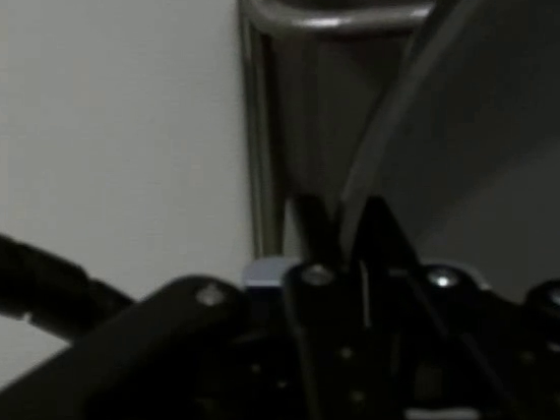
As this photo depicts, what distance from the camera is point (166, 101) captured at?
8.45 inches

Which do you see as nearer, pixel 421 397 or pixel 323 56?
pixel 421 397

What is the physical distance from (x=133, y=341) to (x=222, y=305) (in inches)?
0.67

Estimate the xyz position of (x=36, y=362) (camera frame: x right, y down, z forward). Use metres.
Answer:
(-0.082, 0.051, 0.244)

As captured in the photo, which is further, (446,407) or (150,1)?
(150,1)

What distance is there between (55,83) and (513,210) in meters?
0.13

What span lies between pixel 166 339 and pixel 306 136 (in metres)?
0.13

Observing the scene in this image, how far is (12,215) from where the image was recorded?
0.22 m

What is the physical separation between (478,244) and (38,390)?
0.390 ft

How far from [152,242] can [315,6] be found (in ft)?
0.29

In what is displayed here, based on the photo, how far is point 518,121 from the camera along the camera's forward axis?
0.17 meters

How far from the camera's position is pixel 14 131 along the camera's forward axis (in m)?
0.21

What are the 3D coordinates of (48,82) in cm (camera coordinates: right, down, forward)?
(-6.6, -3.6, 20.6)

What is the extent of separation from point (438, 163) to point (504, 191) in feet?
0.06

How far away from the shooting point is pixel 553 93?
16.9 cm

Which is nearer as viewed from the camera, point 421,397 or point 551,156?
point 421,397

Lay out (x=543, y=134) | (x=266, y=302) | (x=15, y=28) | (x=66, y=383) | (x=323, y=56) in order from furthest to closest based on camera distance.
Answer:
1. (x=323, y=56)
2. (x=15, y=28)
3. (x=543, y=134)
4. (x=266, y=302)
5. (x=66, y=383)

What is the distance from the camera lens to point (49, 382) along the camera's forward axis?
0.10 meters

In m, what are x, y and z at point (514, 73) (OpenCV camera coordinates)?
(0.050, -0.029, 0.165)

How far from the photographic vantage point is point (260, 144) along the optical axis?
22.5 centimetres

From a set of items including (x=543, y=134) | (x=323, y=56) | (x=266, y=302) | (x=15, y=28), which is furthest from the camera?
(x=323, y=56)

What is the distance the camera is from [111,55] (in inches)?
8.11

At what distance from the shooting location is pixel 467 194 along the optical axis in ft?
0.58
